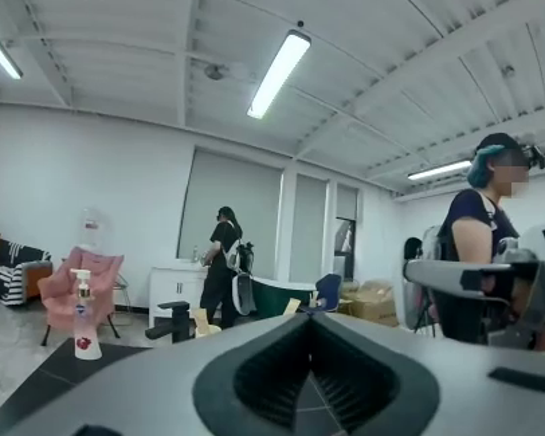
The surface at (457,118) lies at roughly 1.82 m from the camera.
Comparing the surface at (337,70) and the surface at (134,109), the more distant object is the surface at (134,109).
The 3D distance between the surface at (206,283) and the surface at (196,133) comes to 2.36 m.
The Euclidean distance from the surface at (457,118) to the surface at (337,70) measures 1.79 m.
